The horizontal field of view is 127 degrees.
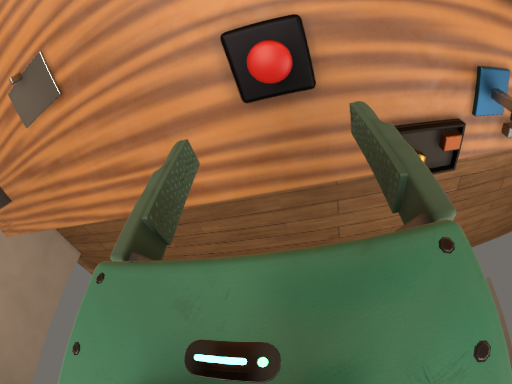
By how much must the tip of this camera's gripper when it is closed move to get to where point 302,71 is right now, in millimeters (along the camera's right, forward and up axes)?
(48, 107, 109)

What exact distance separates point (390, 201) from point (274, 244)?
5.734 feet

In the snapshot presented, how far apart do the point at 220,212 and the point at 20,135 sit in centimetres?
130.3

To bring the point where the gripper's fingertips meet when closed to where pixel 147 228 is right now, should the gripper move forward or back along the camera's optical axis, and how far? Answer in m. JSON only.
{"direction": "back", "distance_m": 0.043}

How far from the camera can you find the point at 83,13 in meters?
0.20

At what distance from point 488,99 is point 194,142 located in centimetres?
51.2

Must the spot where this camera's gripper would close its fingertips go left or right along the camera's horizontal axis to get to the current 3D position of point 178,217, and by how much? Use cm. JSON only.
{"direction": "left", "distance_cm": 5.1}

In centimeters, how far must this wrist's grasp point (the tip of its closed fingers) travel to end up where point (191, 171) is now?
5.5

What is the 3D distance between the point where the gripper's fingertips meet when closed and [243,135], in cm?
20.3

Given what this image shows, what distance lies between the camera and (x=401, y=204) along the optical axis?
8.1 centimetres

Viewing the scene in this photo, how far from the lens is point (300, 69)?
9.72 inches

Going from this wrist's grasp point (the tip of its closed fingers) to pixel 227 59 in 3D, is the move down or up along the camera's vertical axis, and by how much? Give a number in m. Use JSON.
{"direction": "up", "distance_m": 0.125}

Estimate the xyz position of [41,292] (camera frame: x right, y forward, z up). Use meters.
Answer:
(-2.422, 1.611, -1.135)

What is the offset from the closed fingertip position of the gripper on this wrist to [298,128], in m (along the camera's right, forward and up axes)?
(0.054, 0.182, 0.056)

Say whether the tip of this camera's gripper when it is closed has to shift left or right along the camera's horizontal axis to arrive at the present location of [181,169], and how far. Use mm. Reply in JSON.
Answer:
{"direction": "left", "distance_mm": 52}

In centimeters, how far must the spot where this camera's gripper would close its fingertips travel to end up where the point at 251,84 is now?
15.7

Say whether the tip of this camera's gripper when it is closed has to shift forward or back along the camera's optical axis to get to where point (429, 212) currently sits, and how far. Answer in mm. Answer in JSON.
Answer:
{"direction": "back", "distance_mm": 83}

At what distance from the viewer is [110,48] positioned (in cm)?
24.1

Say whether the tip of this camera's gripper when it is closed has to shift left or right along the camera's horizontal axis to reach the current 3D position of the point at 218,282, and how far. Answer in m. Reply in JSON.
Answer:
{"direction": "left", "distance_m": 0.016}

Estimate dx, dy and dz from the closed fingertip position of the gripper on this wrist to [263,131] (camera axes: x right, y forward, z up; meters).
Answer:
(0.003, 0.189, 0.052)
